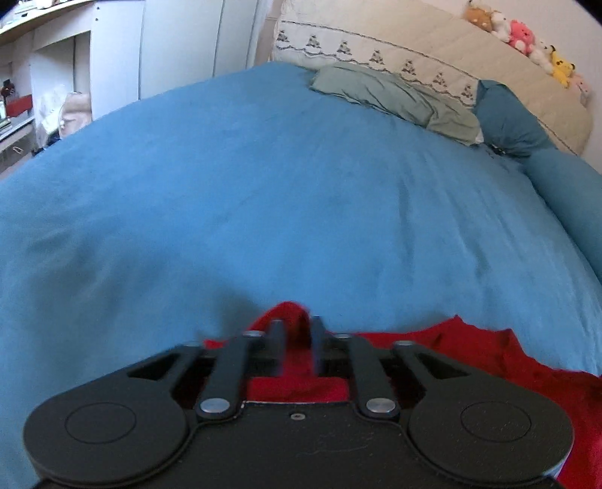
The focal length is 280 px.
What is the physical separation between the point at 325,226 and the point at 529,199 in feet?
2.28

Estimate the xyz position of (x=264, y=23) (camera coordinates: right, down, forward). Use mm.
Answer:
(-184, -1233, 1041)

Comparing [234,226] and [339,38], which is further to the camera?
[339,38]

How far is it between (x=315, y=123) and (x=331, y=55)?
804 millimetres

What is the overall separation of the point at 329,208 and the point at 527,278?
32.4cm

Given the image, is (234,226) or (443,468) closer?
(443,468)

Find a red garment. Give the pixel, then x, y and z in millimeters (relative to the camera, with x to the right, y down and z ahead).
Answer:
(470, 350), at (146, 77, 196)

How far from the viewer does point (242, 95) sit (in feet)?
1.90

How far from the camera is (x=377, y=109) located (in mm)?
784

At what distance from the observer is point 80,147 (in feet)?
1.02

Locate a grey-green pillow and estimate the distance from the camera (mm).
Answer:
(395, 98), 773 mm

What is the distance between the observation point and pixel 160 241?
230 mm

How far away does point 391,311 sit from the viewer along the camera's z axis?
229 millimetres

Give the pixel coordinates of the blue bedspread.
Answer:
(282, 188)

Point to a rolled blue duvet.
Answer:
(569, 194)

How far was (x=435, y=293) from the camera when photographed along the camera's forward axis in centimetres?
25.5

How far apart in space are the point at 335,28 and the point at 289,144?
3.314ft

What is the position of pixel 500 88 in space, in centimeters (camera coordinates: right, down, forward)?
(89.3, -77.0, 81.2)

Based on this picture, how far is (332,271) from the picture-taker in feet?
0.81

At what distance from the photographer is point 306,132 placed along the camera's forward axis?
0.48m

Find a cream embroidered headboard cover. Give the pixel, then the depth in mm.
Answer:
(414, 49), 882 mm

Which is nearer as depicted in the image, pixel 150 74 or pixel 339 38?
pixel 150 74
